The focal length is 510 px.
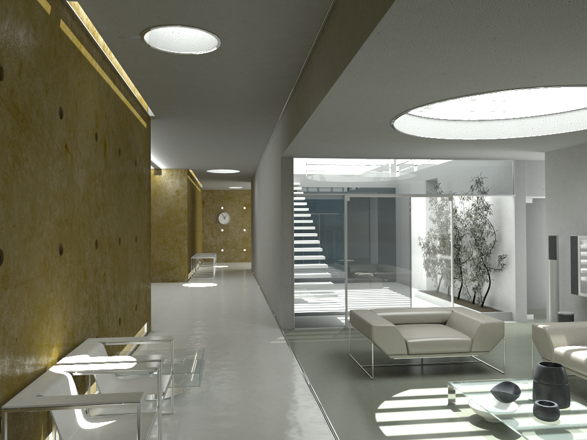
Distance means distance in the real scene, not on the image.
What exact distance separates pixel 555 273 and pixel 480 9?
5.48 m

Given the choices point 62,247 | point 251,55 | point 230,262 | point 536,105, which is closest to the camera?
point 62,247

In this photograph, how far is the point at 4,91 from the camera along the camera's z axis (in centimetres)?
280

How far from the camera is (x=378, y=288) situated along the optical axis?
8104 millimetres

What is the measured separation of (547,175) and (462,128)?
2.09 metres

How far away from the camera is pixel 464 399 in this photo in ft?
15.5

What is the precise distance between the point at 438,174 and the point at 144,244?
4741mm

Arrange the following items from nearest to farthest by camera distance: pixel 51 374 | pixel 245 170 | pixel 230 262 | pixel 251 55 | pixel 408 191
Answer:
pixel 51 374 → pixel 251 55 → pixel 408 191 → pixel 245 170 → pixel 230 262

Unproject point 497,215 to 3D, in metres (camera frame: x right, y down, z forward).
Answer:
(3.61, -0.08, 9.00)

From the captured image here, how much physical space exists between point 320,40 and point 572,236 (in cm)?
445

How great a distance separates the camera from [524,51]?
3.19 meters

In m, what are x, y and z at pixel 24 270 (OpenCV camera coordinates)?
(-1.62, 0.31, 3.06)

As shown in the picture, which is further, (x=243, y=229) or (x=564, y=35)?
(x=243, y=229)

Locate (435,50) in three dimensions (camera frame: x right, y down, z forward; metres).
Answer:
(0.88, -1.06, 3.17)

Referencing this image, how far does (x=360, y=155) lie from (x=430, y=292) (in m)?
2.49

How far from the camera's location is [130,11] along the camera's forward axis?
3988 mm

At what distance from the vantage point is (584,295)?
6467mm

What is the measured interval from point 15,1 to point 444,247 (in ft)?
22.6

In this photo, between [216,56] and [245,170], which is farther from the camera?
[245,170]

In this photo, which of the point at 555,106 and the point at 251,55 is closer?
the point at 251,55

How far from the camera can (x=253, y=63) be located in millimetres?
5283

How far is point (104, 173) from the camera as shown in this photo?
5.00 meters

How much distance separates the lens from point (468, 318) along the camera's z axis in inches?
227
